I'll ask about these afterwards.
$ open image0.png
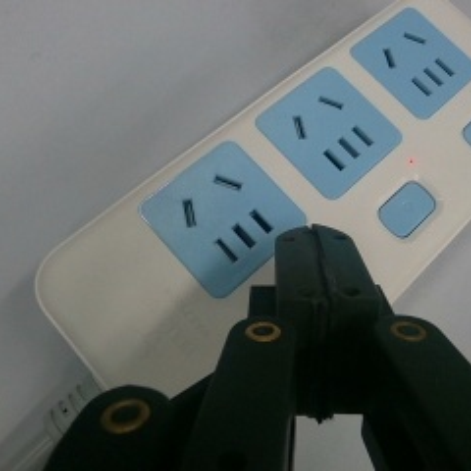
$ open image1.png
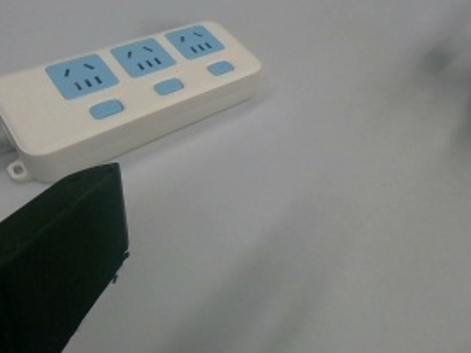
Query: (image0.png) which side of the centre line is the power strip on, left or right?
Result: Right
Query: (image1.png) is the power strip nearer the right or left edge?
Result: Left
